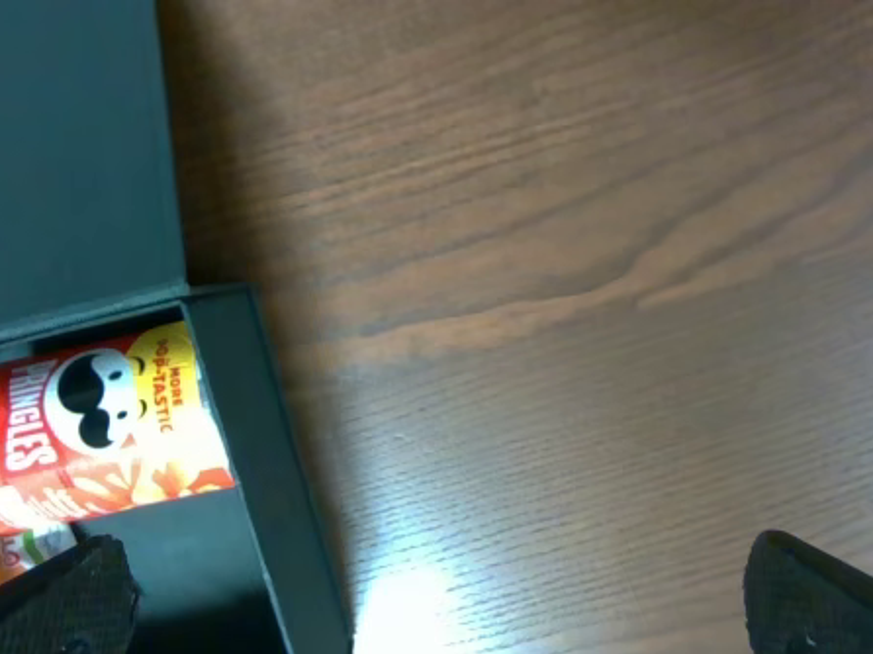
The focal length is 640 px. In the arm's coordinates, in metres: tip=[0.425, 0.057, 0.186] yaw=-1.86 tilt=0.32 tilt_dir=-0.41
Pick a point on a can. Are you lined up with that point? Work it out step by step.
Can: at (75, 437)
Where the gripper would land: (414, 378)
Offset right in the image ≈ -0.117 m
Offset up in the image ≈ -0.010 m
Image right, in the arm's axes = (cos(yaw), sin(yaw)) = (cos(-1.86), sin(-1.86)) = (-0.285, -0.958)
Image up, in the arm's axes = (-sin(yaw), cos(yaw)) = (0.958, -0.285)
Move = offset right · image right + offset up · image up = -0.117 · (-0.285, -0.958) + (-0.010) · (0.958, -0.285) = (0.024, 0.115) m
Target = tip + move = (0.425, 0.057) + (0.024, 0.115) = (0.449, 0.172) m
Length of the move = √(0.024² + 0.115²) = 0.117 m
Lined up (within 0.02 m)? 0.117 ≥ 0.02, so no
